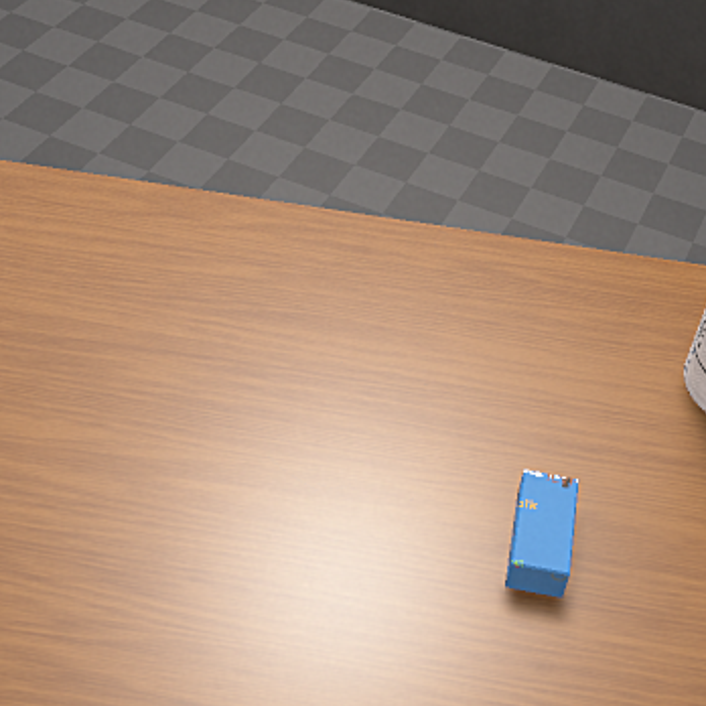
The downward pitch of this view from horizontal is 45°.
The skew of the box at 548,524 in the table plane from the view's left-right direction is 79°.
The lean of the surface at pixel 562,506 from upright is 89°.
